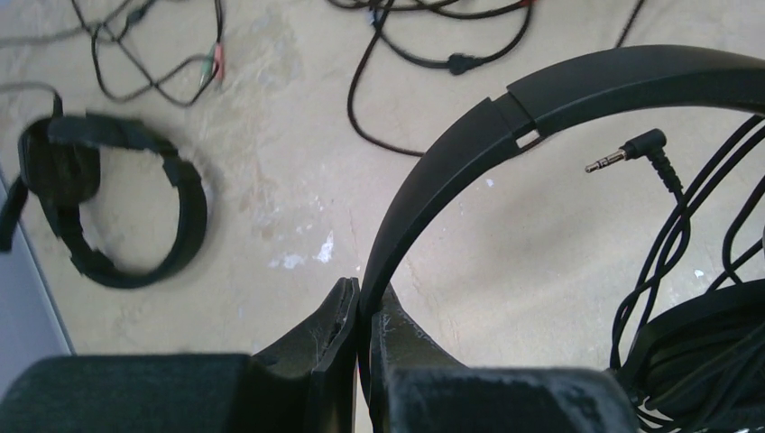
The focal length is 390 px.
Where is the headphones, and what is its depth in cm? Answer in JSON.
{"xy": [62, 140], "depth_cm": 34.6}
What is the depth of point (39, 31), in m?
0.447
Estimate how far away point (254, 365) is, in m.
0.036
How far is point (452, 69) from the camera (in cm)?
31.9
